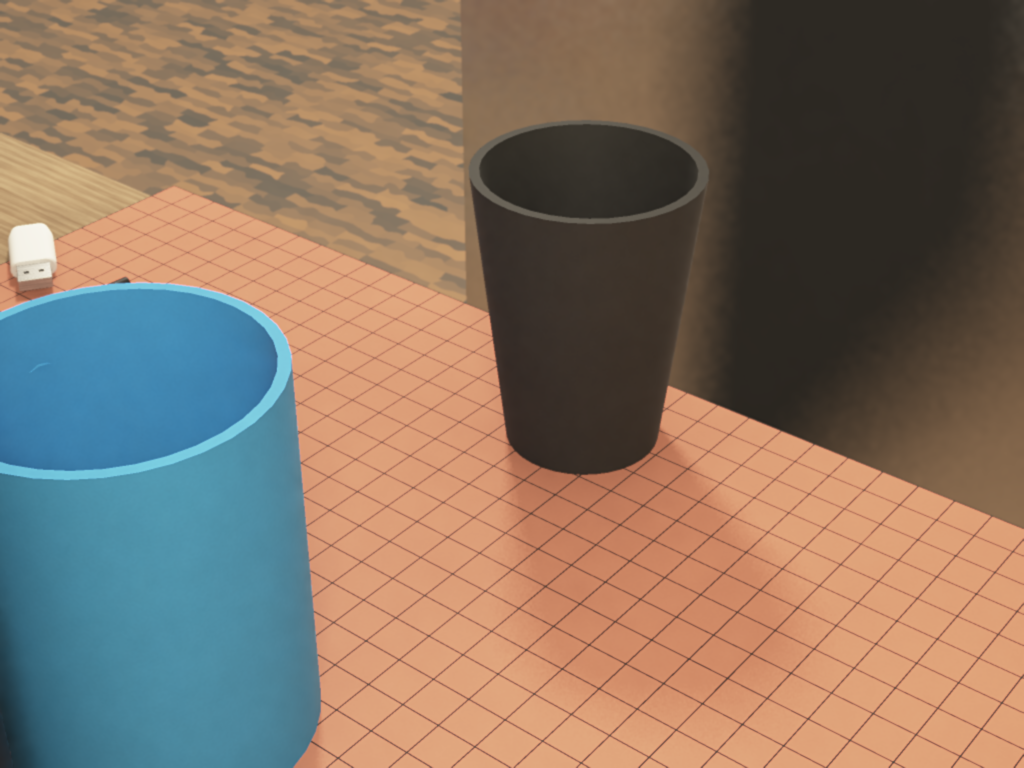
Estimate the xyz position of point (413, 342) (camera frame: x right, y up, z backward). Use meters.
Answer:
(-0.034, 0.014, -0.564)

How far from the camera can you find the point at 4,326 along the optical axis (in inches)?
14.95

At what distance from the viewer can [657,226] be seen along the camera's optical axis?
0.448m

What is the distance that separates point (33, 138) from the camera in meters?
2.525

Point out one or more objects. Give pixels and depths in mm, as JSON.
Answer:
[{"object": "plug", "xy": [32, 256], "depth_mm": 601}, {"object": "mug", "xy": [155, 552], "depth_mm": 339}]

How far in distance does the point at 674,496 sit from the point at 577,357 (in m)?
0.054

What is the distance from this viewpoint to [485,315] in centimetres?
58.0

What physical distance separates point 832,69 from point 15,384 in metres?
0.562

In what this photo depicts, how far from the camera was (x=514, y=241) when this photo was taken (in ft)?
1.491

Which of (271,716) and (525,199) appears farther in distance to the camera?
(525,199)

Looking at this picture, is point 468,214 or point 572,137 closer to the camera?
point 572,137

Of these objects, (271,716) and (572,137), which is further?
(572,137)

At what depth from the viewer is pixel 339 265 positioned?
0.611 m

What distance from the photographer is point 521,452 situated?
50.6 centimetres

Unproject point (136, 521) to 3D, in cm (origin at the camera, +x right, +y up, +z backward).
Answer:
(-7.6, -2.8, -33.4)

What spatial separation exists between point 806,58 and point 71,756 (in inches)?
23.70

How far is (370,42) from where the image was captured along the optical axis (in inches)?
112.58

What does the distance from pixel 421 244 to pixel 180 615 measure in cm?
189.6
